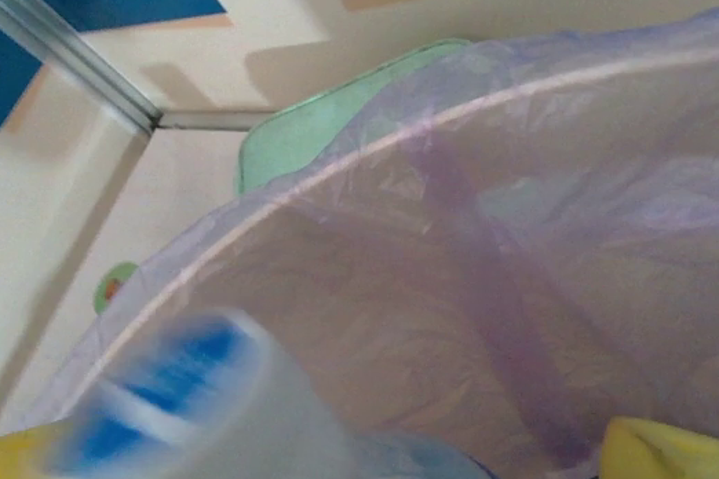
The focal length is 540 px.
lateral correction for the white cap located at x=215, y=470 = left
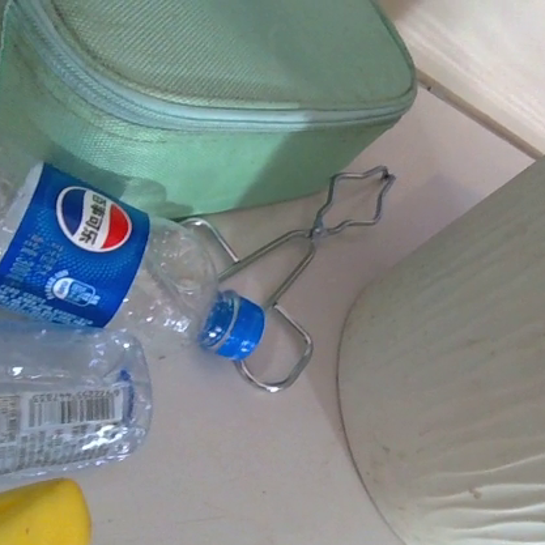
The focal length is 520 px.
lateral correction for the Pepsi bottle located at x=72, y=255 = left
